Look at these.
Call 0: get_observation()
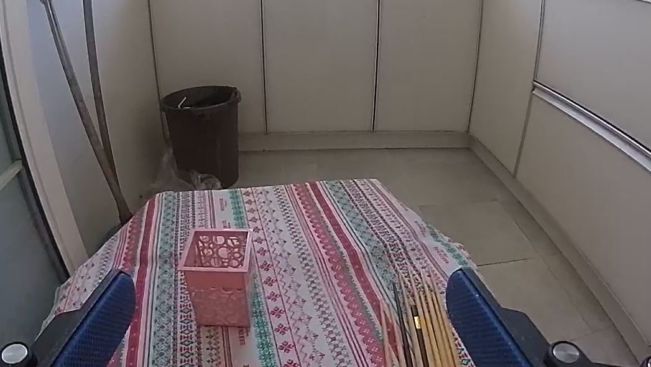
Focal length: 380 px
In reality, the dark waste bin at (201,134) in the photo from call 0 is two hundred twenty-three millimetres wide.
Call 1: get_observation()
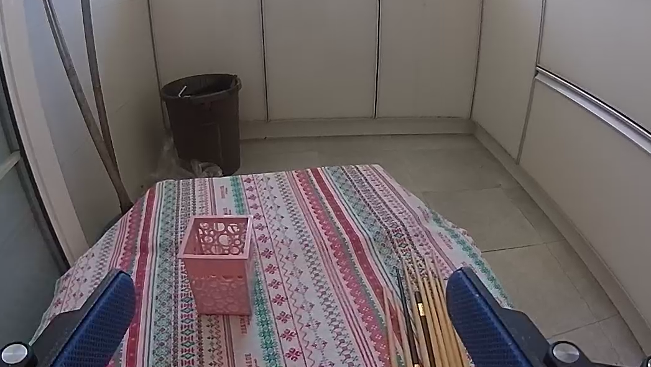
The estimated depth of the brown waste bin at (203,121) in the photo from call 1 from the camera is one thousand one hundred seven millimetres.
